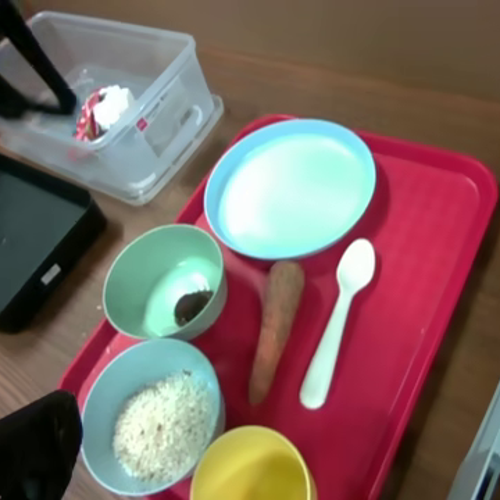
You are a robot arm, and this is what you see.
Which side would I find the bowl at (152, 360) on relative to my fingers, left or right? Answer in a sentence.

With respect to the fingers, the bowl at (152, 360) is located on the left.

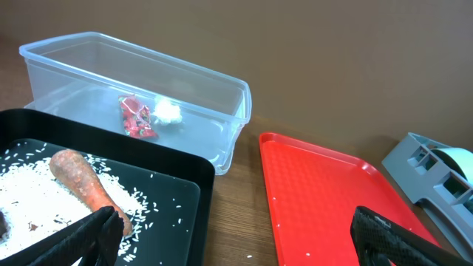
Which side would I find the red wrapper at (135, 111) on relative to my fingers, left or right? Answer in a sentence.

With respect to the fingers, the red wrapper at (135, 111) is located on the left.

